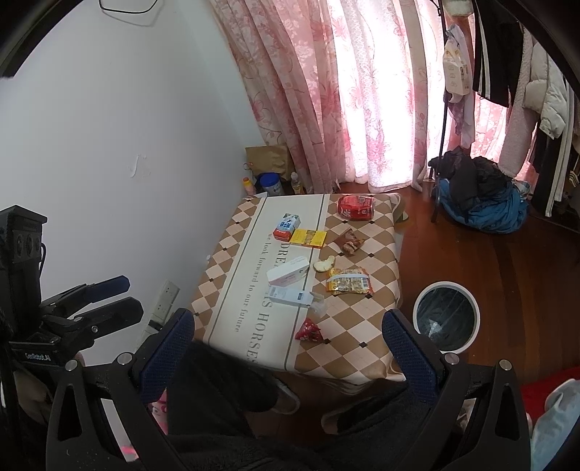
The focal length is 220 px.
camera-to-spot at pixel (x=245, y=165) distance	1.43 m
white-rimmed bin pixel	(x=447, y=320)
